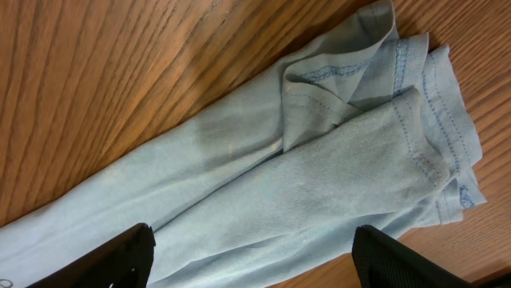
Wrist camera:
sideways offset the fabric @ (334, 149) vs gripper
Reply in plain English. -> Approximately 5 cm right.
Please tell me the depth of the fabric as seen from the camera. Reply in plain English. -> Around 17 cm.
